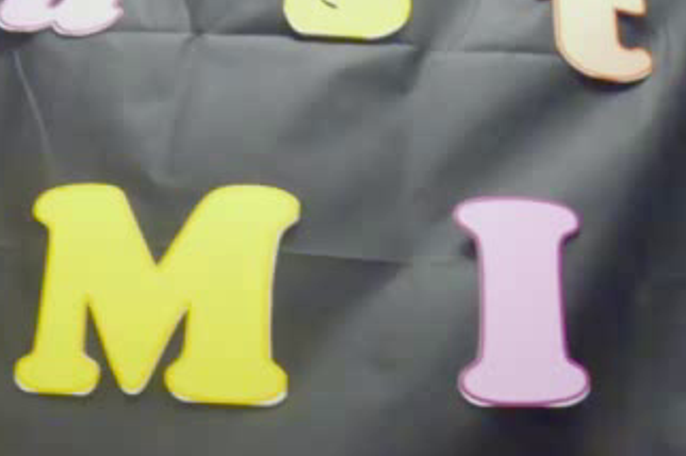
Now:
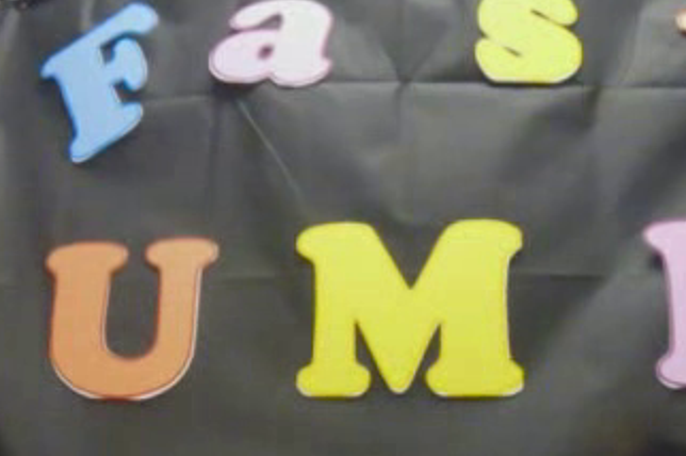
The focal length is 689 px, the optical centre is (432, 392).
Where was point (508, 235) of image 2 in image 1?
[282, 205]
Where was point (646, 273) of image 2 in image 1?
[455, 262]
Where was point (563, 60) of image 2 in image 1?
[387, 16]
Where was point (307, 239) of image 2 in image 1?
[47, 202]
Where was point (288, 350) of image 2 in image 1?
[11, 334]
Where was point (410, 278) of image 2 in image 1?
[157, 251]
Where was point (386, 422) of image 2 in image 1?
[115, 430]
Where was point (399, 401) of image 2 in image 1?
[132, 405]
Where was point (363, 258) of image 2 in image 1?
[106, 226]
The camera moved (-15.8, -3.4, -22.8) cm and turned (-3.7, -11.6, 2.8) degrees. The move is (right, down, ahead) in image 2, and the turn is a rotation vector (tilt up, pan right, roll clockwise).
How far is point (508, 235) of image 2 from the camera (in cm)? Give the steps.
Match in image 1: (282, 205)
Lens distortion: too large to triangulate
Depth by eye ≈ 107.6 cm
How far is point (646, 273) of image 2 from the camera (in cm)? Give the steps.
Match in image 1: (455, 262)
Lens distortion: too large to triangulate
Depth by eye ≈ 106.0 cm
